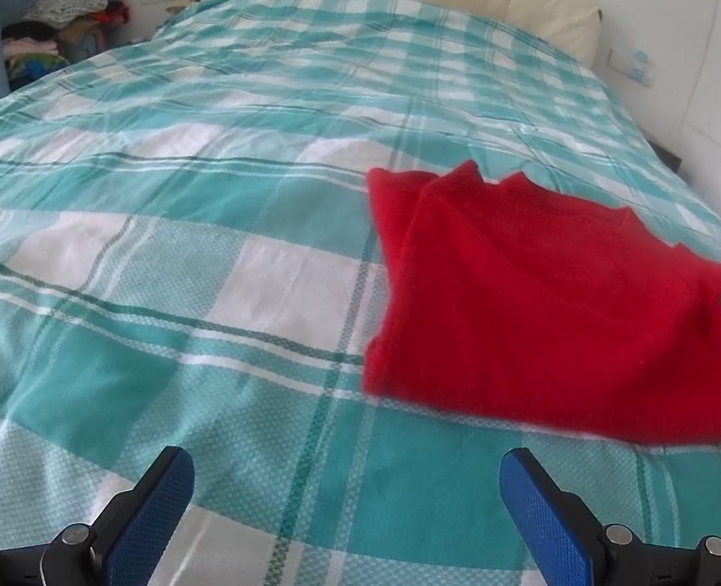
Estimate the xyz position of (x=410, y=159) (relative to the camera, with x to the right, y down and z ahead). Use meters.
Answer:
(0.048, -0.128, 0.362)

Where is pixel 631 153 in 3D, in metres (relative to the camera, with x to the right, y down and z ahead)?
(0.584, -0.320, 0.672)

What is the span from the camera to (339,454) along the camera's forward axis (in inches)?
6.11

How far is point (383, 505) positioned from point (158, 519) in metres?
0.091

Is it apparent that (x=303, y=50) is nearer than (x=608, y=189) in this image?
No

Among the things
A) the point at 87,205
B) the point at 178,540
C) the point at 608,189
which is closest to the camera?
the point at 178,540

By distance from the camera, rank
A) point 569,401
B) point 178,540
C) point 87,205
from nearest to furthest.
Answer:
1. point 178,540
2. point 569,401
3. point 87,205

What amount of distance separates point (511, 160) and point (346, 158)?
19.7 centimetres

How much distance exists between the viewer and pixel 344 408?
0.569 ft

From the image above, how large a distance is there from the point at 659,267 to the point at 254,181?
36.6 cm

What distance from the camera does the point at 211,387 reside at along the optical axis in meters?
0.170

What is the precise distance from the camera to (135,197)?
0.889 ft

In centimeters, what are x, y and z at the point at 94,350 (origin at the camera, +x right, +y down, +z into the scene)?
(-13.8, 2.6, 17.1)

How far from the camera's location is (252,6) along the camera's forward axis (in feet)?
3.653

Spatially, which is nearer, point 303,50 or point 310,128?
point 310,128

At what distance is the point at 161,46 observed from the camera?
3.201ft

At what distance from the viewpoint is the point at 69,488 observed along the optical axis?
115 mm

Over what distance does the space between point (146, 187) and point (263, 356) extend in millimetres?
197

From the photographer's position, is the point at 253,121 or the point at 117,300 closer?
the point at 117,300

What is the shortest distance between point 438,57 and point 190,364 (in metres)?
1.149

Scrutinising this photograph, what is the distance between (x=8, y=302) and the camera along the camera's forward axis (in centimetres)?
18.1

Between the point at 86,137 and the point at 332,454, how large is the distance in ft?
1.524

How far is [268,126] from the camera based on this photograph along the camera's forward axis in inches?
15.23
